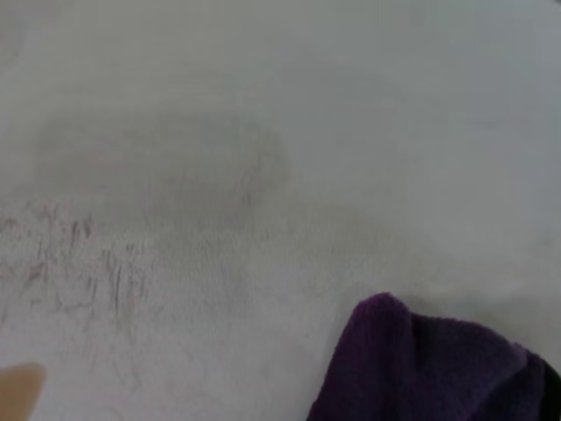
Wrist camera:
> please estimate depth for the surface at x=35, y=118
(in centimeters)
around 22.3 centimeters
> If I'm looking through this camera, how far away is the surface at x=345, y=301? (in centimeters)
around 20.3 centimeters
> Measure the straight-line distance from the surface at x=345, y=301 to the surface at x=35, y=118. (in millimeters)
around 148 millimeters
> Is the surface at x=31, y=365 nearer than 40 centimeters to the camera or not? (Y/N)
Y
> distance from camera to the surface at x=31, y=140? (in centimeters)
around 21.8 centimeters
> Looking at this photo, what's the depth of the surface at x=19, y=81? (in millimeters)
around 231 millimeters
